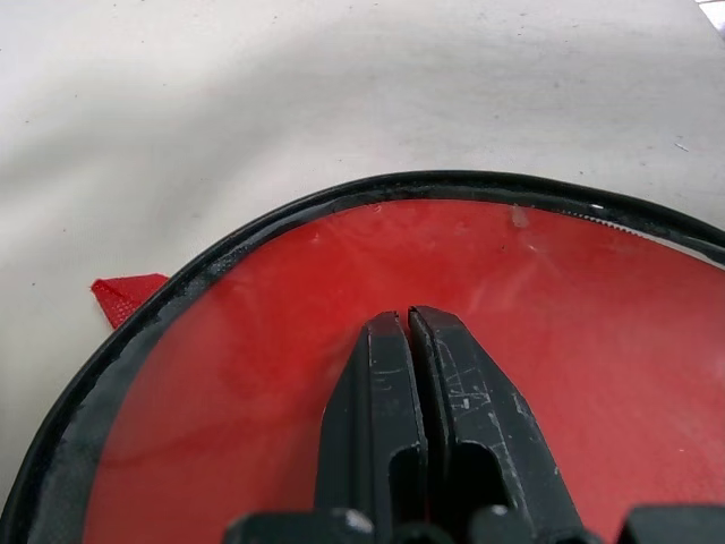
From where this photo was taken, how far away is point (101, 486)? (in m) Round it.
0.09 metres
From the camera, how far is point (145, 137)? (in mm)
170 millimetres
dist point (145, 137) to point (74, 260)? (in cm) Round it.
6 centimetres
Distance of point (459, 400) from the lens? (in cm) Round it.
7 centimetres
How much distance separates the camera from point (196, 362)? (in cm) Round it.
11 centimetres
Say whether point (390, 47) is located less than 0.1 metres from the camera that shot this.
no
